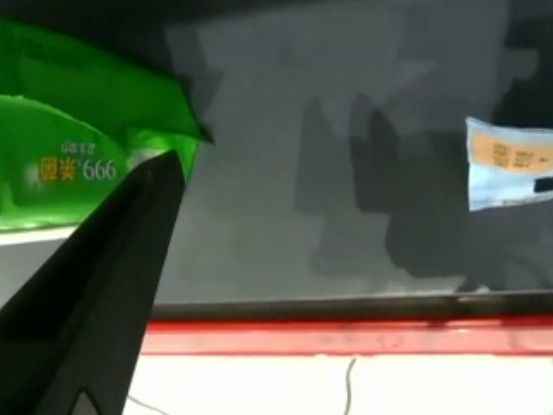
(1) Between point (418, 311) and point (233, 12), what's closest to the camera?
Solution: Point (418, 311) is closest.
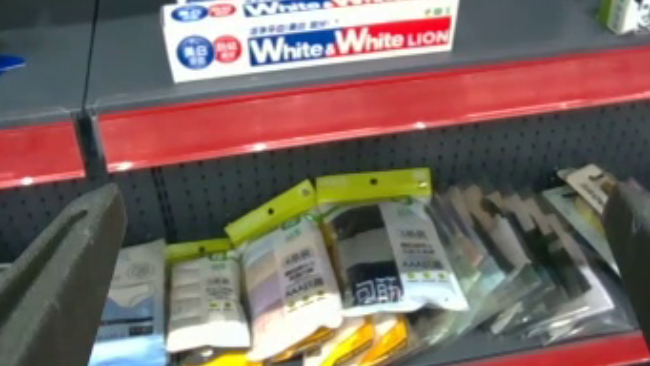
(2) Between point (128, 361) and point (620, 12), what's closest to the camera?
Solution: Point (620, 12) is closest.
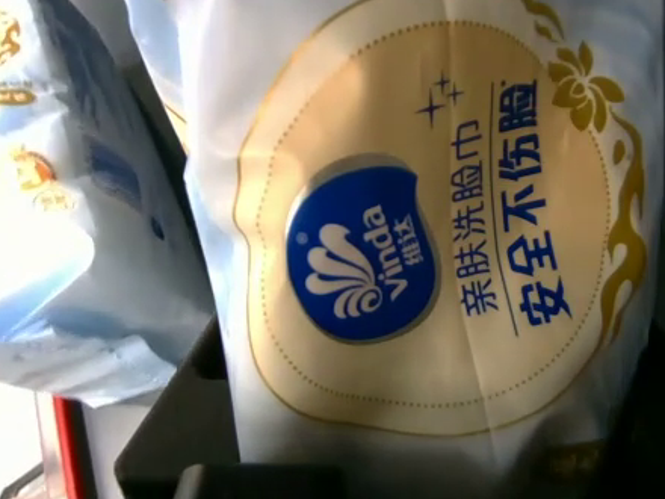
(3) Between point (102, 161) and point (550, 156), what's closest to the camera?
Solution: Point (550, 156) is closest.
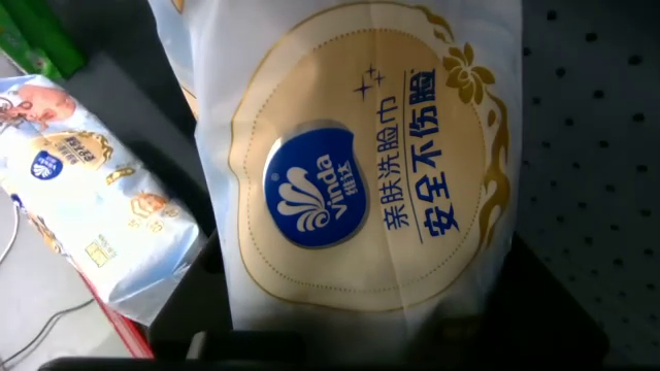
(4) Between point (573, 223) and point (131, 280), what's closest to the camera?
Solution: Point (131, 280) is closest.
